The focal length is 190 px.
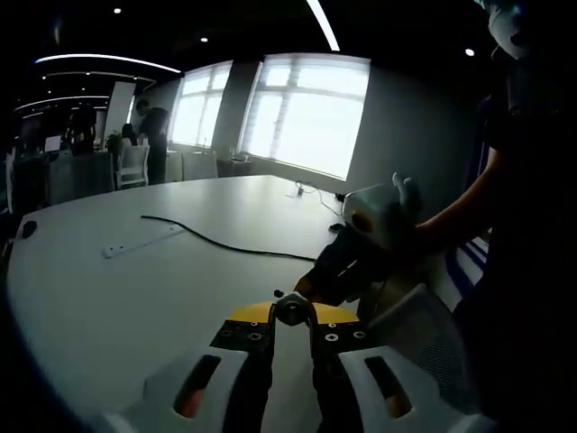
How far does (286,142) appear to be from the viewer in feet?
8.511

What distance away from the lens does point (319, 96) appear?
7.331ft

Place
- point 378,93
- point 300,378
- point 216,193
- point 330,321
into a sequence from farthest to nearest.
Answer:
point 378,93, point 216,193, point 300,378, point 330,321

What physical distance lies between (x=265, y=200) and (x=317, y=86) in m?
2.128

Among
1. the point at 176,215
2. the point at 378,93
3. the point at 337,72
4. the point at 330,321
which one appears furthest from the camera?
the point at 337,72

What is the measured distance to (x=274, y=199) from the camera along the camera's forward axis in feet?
3.944

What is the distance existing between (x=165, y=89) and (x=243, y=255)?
5.937 meters

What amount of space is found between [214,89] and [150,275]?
3968 millimetres

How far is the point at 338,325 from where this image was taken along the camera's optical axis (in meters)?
0.078

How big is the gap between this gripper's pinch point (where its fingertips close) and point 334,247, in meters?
0.134

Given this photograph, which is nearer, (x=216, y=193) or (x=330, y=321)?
(x=330, y=321)

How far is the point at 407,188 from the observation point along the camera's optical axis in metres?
0.163

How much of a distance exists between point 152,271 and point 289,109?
8.959ft

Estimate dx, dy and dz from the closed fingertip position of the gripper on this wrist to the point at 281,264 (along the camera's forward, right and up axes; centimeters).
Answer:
(42.4, -3.2, -7.6)

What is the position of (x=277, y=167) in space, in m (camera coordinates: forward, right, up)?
(2.647, -0.206, 0.726)

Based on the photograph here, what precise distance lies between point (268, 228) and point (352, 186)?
1.726m

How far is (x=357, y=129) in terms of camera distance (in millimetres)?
2124

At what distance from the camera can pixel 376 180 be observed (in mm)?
2064

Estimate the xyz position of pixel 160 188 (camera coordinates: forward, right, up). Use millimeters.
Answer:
(900, -751, 168)

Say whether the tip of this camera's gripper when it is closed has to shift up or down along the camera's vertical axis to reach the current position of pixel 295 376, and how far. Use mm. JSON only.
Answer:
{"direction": "down", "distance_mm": 193}

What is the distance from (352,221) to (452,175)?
232.4cm

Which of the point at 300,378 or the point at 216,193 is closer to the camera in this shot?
the point at 300,378

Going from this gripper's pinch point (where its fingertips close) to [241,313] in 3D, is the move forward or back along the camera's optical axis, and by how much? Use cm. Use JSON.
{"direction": "back", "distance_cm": 2.5}

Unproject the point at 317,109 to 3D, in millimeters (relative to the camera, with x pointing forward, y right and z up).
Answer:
(2289, 356, 1484)

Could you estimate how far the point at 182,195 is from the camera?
2.934 feet

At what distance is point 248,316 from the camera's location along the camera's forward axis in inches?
3.51

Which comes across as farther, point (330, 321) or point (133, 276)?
point (133, 276)
